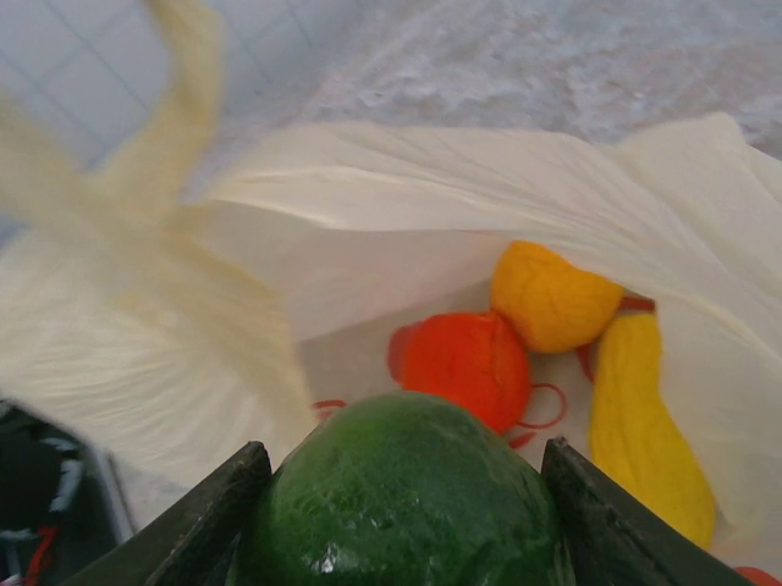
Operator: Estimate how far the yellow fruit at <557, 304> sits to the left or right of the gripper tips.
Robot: 79 mm right, more or less.
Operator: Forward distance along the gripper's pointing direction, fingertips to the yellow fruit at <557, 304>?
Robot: The yellow fruit at <557, 304> is 148 mm ahead.
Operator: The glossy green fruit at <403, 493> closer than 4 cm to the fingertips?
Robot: Yes.
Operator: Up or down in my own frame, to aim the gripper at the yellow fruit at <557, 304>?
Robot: Move down.
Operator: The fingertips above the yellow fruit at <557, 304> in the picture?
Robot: No.
